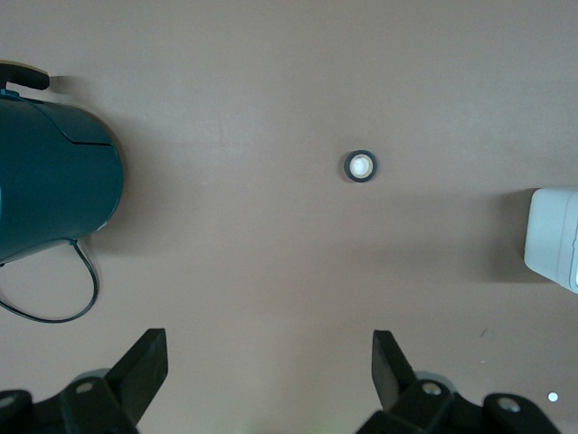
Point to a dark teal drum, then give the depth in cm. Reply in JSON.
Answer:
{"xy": [50, 176], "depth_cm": 43.2}

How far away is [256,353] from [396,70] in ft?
1.81

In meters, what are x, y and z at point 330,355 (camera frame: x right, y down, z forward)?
(0.071, 0.251, 0.650)

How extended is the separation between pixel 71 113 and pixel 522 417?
63.3cm

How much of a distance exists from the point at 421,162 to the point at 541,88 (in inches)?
8.64

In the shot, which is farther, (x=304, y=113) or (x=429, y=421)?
(x=304, y=113)

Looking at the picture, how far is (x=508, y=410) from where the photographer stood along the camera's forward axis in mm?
94

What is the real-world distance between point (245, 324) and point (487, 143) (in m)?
0.52

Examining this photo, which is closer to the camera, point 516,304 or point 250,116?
point 250,116

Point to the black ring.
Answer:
[361, 165]

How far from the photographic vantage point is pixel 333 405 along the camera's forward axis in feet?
2.19

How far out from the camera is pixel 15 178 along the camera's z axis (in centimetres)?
38.0

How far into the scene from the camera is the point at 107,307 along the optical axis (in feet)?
2.13

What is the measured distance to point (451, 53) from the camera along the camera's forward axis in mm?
554

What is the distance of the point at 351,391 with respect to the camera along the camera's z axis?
66.1 centimetres

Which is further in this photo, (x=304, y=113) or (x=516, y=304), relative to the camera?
(x=516, y=304)

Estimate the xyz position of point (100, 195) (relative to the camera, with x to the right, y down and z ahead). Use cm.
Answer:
(-29.7, -3.9, 54.0)

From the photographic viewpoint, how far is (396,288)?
0.62 m

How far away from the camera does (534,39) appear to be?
0.55m
